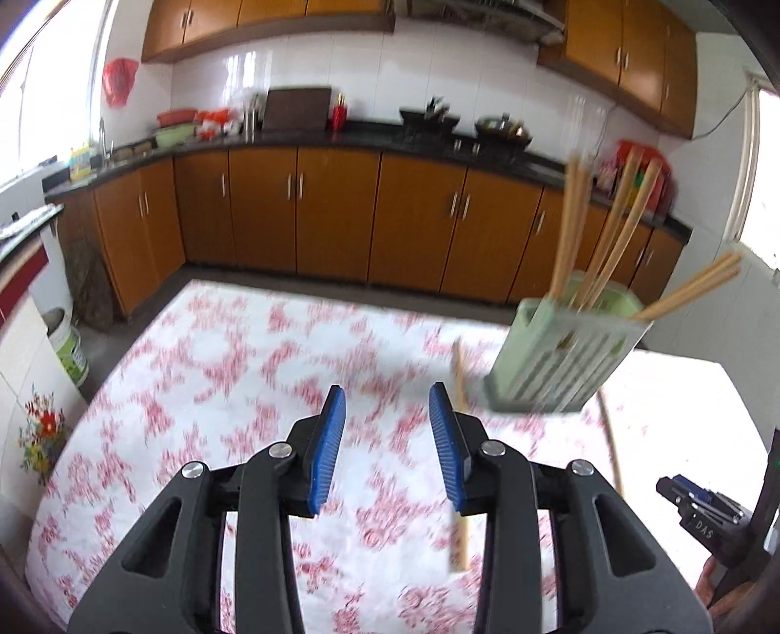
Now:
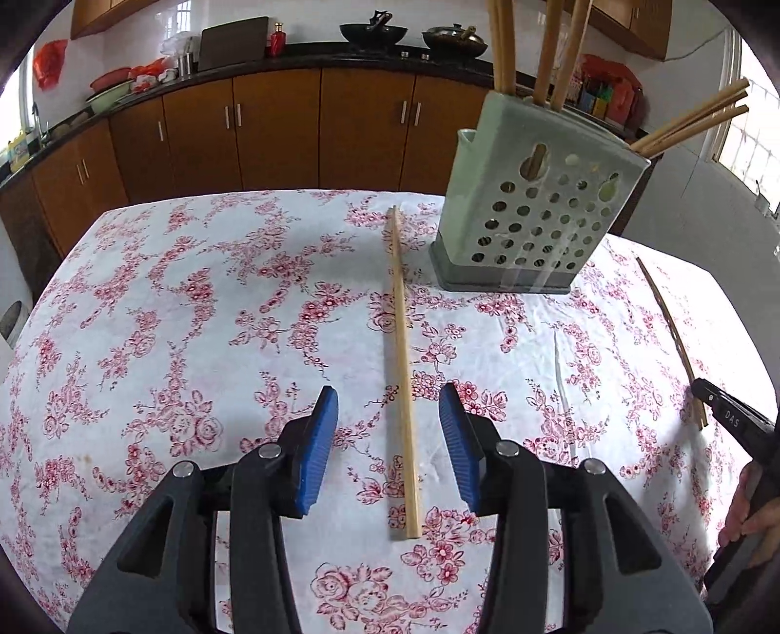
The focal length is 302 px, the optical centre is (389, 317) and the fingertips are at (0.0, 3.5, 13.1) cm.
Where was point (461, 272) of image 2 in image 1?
[506, 403]
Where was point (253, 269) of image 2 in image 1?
[355, 386]
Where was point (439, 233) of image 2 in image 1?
[493, 372]
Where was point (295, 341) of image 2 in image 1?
[393, 447]
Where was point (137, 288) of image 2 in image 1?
[251, 381]
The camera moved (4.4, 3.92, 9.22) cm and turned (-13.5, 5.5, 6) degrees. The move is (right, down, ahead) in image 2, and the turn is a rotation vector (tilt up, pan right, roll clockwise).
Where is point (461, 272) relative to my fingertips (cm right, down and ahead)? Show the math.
Same point in image 1: (506, 403)
Lens distortion: too large to triangulate
Depth: about 21.2 cm
Right of the camera: about 5.2 cm
Down from the camera: about -3.2 cm
Offset = (right, down, depth) - fingertips = (5.2, -3.2, 21.2) - (0.0, 3.5, 13.1) = (5.2, -6.7, 8.1) cm
Between the fingers? no
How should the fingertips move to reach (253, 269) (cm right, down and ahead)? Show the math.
Same point in image 1: (355, 386)
Lens distortion: too large to triangulate
Depth: about 21.0 cm
Right of the camera: about -10.3 cm
Down from the camera: about -3.6 cm
Offset = (right, down, depth) - fingertips = (-10.3, -3.6, 21.0) - (0.0, 3.5, 13.1) = (-10.3, -7.1, 7.9) cm
Between the fingers? no
